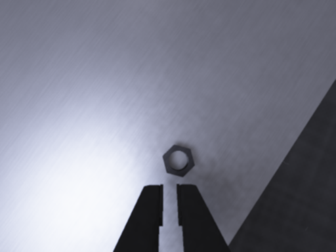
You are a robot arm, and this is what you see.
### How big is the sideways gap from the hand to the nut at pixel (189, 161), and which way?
0.4 inches to the right

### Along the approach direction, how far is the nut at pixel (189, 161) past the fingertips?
approximately 1.3 inches

